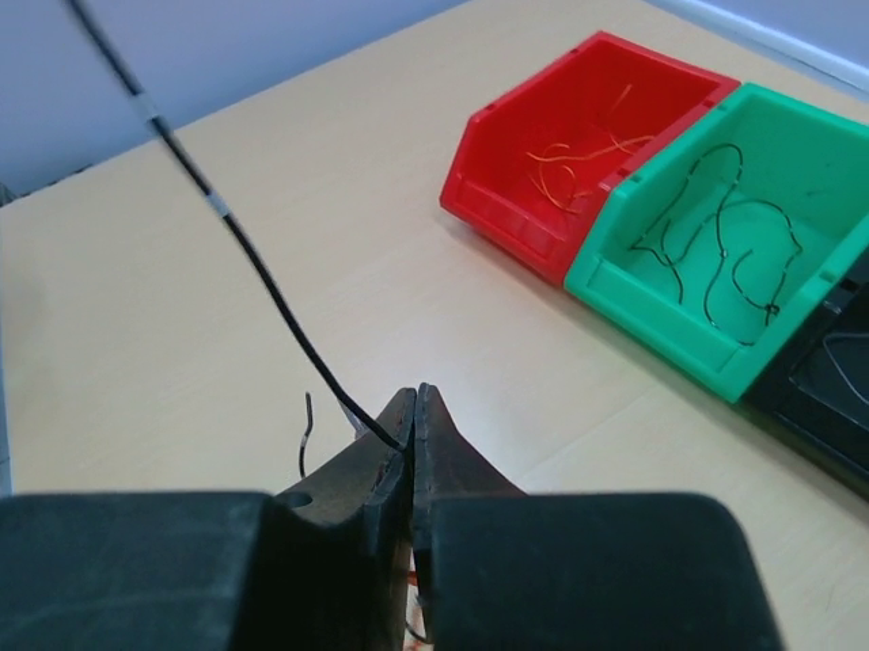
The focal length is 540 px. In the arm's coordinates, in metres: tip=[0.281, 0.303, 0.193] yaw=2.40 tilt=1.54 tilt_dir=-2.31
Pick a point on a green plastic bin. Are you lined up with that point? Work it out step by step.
Green plastic bin: pixel (708, 257)
Going straight down, the gripper lands at: (467, 561)
Offset right in the image ≈ 0.175 m
Offset up in the image ≈ 0.188 m
Image right, in the arm's axes = (cos(yaw), sin(yaw)) = (cos(2.40), sin(2.40)) = (-0.737, 0.675)
Image up, in the arm's axes = (-sin(yaw), cos(yaw)) = (-0.675, -0.737)
Move = offset right × image right + offset up × image up = 0.175 × (-0.737, 0.675) + 0.188 × (-0.675, -0.737) = (-0.256, -0.020) m
New position = tip + move = (0.281, 0.303) + (-0.256, -0.020) = (0.025, 0.283) m
Length of the move = √((-0.256)² + (-0.020)²) = 0.257 m
Lined up (within 0.02 m)? 0.257 ≥ 0.02, so no
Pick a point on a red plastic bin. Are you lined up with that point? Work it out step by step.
Red plastic bin: pixel (614, 101)
Going straight down, the gripper lands at: (467, 561)
Offset right in the image ≈ 0.136 m
Offset up in the image ≈ 0.334 m
Image right, in the arm's axes = (cos(yaw), sin(yaw)) = (cos(2.40), sin(2.40)) = (-0.737, 0.675)
Image up, in the arm's axes = (-sin(yaw), cos(yaw)) = (-0.675, -0.737)
Move = offset right × image right + offset up × image up = 0.136 × (-0.737, 0.675) + 0.334 × (-0.675, -0.737) = (-0.326, -0.154) m
New position = tip + move = (0.281, 0.303) + (-0.326, -0.154) = (-0.045, 0.149) m
Length of the move = √((-0.326)² + (-0.154)²) = 0.361 m
Lined up (within 0.02 m)? 0.361 ≥ 0.02, so no
